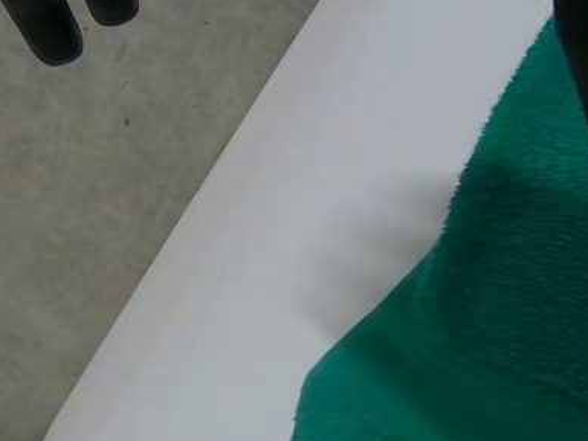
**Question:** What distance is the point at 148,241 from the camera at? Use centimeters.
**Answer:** Roughly 63.3 centimeters from the viewpoint.

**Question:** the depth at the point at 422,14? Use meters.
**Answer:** Estimated at 0.392 meters.

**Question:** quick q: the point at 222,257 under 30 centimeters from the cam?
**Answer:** No

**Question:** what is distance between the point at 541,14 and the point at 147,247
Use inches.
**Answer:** I get 18.3 inches.

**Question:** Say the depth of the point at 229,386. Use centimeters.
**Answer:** 34.2 centimeters from the camera.

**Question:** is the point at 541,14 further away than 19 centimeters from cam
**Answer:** Yes

